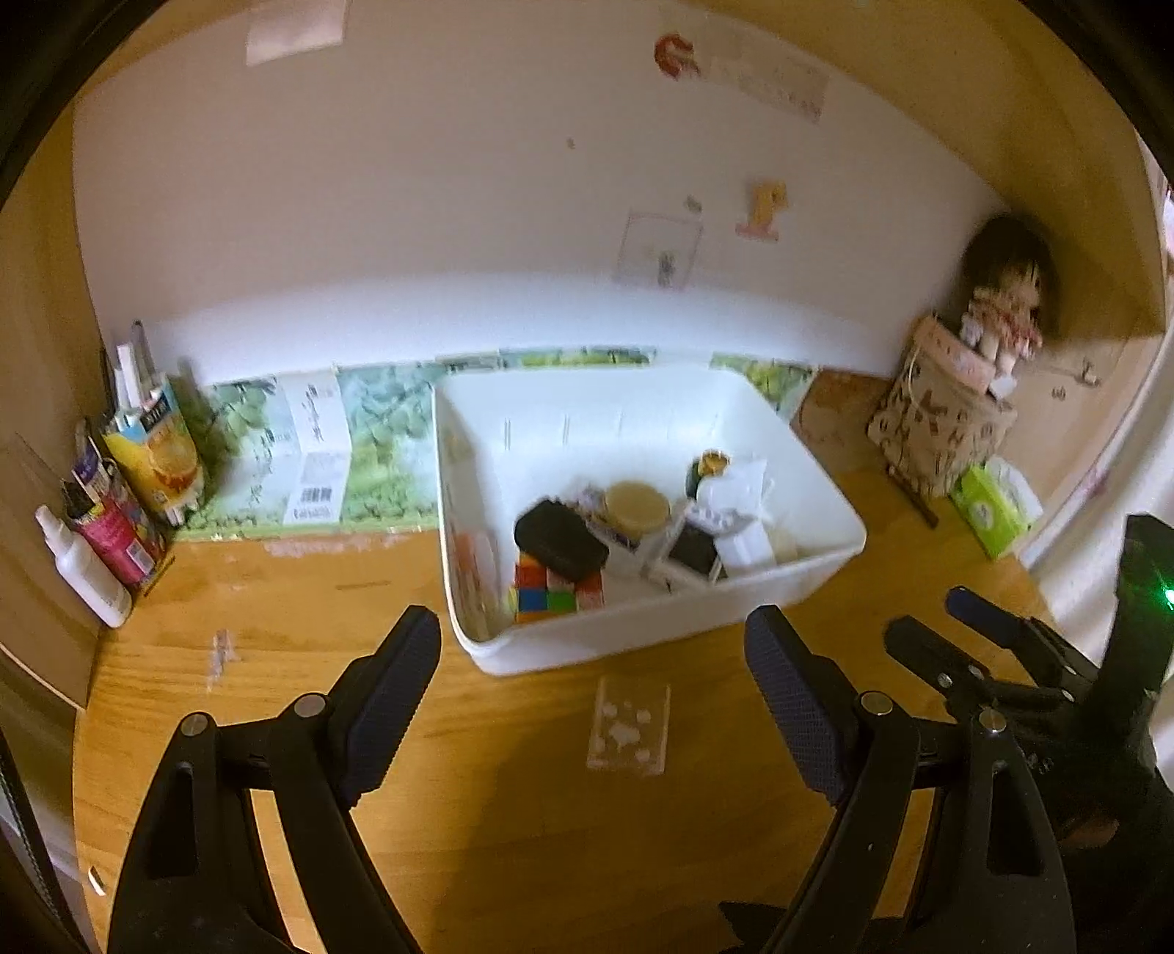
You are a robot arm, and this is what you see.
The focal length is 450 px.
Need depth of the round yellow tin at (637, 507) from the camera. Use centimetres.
35.3 centimetres
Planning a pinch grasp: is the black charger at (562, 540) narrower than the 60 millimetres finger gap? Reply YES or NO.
YES
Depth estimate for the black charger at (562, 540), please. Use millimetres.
283 millimetres
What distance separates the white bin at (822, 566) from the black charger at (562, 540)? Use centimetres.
19.7 centimetres
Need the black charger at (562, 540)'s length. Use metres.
0.063 metres
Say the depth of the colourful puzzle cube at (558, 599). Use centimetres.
27.7 centimetres
